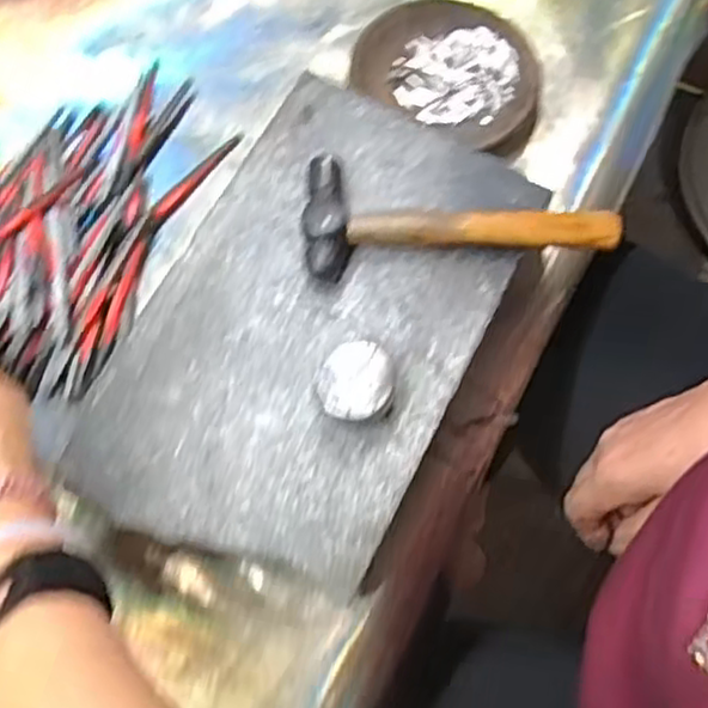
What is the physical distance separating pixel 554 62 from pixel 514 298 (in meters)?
0.16

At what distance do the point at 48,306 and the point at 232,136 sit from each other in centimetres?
14.5

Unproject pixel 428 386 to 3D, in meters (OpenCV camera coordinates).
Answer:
(0.035, 0.015, 0.392)

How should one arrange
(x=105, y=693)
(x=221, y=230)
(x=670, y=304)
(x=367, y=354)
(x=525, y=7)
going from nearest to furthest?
(x=105, y=693) → (x=367, y=354) → (x=221, y=230) → (x=525, y=7) → (x=670, y=304)

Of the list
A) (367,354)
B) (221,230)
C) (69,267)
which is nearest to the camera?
(367,354)

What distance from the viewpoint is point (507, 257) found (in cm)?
41.2

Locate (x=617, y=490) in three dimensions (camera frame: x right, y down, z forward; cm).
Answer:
(14.4, 7.4, 45.4)

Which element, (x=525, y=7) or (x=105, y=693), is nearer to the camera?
(x=105, y=693)

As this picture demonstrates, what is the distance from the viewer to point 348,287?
1.353 feet

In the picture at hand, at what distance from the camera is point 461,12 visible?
520 mm

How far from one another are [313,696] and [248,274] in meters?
0.20

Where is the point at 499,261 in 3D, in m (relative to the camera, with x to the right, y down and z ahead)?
(0.073, -0.046, 0.412)

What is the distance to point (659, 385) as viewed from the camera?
60.8 cm

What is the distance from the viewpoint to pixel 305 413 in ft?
1.28

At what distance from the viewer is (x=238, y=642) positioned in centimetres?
41.5

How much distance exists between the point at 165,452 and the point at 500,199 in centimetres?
20.5

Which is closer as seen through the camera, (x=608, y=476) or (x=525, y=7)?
(x=608, y=476)

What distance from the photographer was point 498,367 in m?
0.47

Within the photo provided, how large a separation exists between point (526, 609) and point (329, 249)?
642 mm

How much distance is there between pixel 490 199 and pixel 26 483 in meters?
0.25

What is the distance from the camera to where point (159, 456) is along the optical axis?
385mm

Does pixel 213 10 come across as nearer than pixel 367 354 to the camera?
No

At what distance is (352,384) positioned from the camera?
1.221 ft
